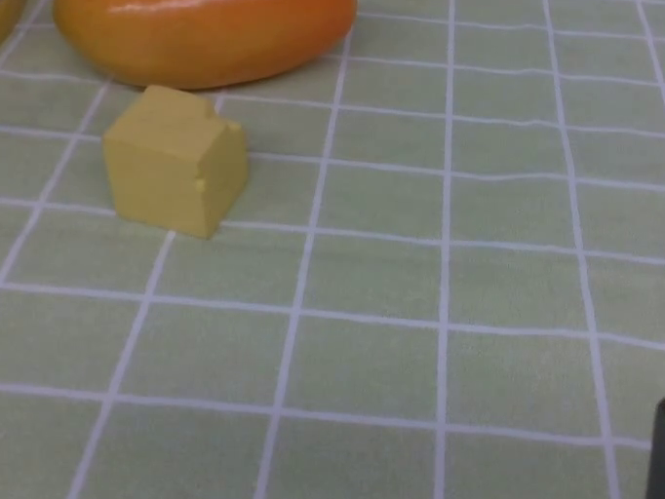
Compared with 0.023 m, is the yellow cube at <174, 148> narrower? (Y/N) N
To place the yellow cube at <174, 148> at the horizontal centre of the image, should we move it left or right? right
